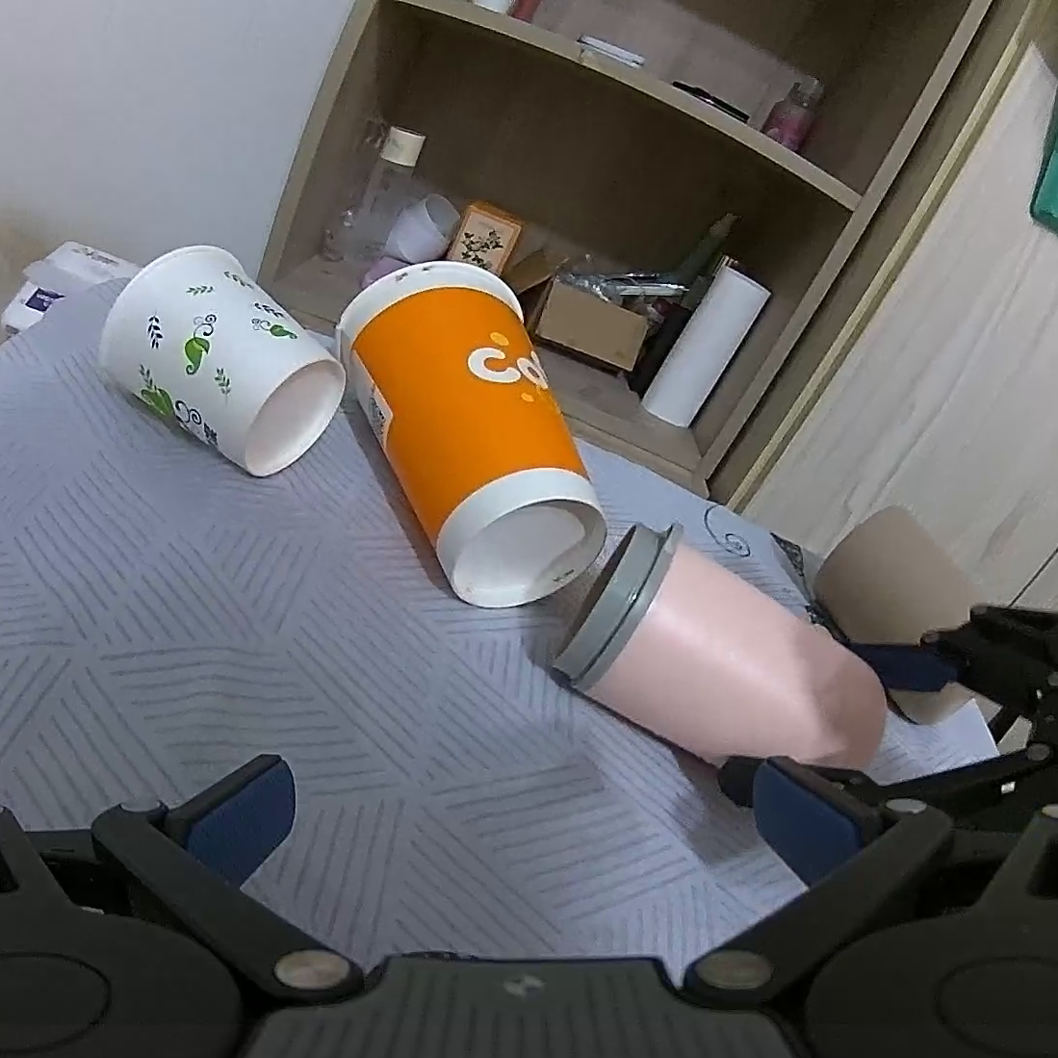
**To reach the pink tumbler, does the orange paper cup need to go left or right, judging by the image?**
right

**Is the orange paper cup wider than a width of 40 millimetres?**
yes

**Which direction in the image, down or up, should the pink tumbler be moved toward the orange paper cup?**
up

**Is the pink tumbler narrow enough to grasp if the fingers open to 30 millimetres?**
no

